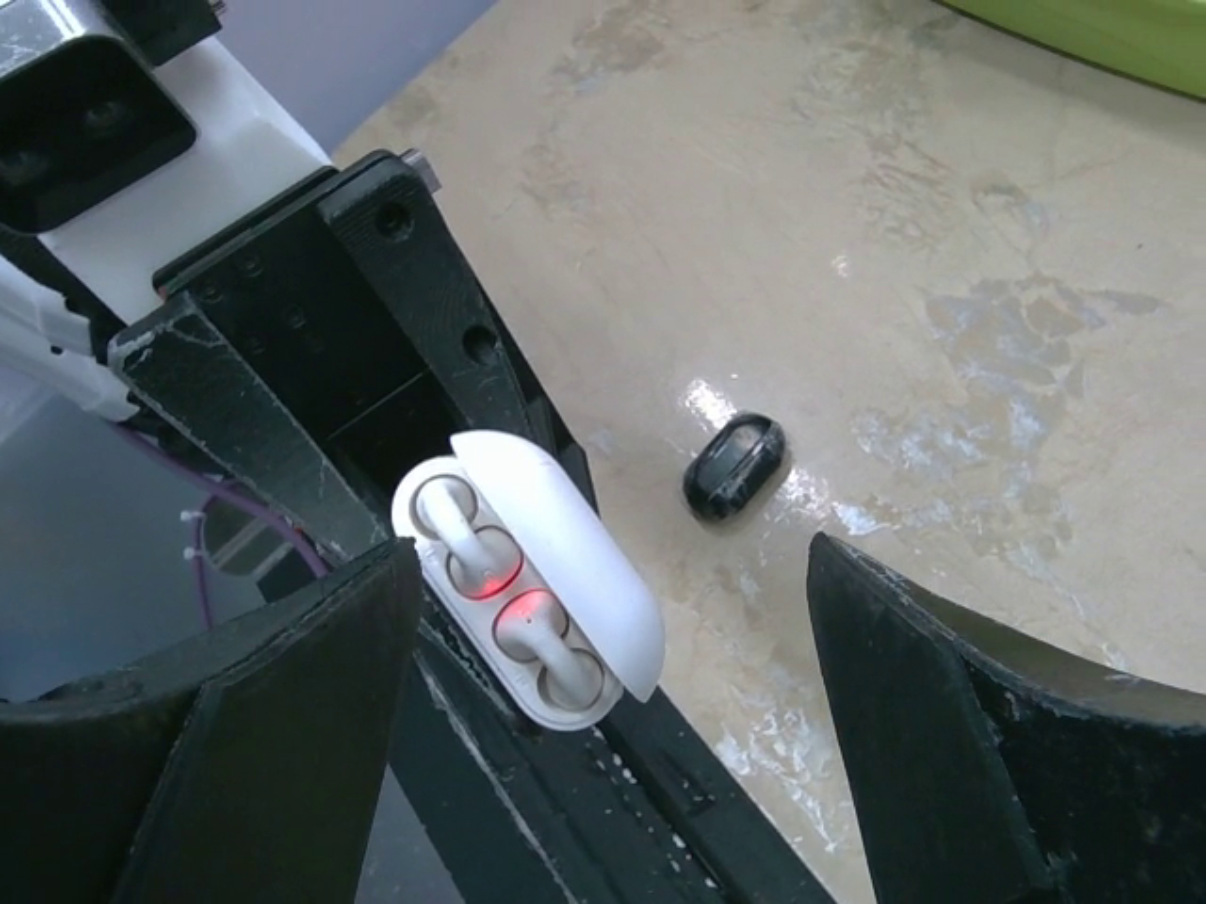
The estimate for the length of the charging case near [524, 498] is 6.2 centimetres.
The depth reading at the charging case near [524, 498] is 14.3 centimetres.
